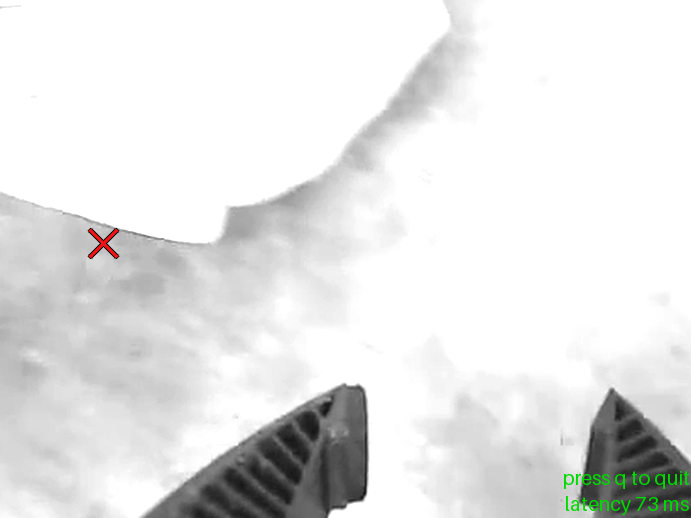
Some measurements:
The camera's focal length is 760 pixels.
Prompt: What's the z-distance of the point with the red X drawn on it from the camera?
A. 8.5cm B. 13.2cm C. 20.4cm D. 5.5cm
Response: C.

